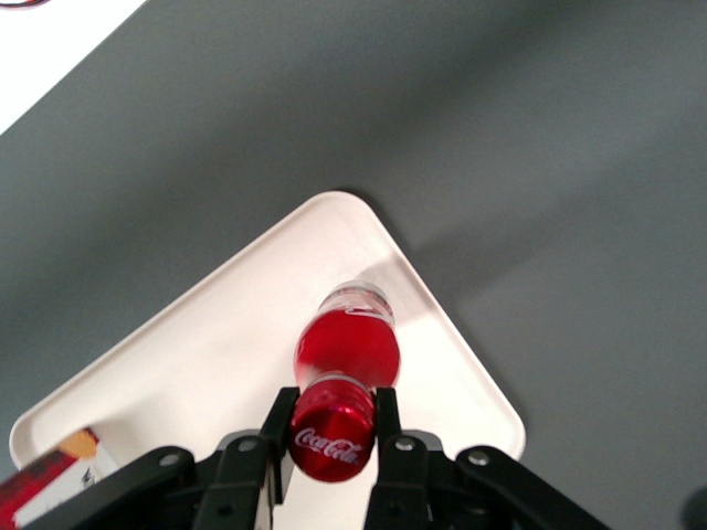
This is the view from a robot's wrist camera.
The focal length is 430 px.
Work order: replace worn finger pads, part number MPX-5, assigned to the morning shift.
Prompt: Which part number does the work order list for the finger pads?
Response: MPX-5

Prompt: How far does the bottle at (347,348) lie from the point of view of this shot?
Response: roughly 17.3 cm

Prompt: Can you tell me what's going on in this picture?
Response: A black gripper holds a red Coca-Cola bottle over a pale tray on a grey surface, with a red and white package at the lower left.

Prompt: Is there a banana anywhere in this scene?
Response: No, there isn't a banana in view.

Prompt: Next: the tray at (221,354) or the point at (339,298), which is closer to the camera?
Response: the point at (339,298)

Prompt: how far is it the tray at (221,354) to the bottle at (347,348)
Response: roughly 19.8 cm

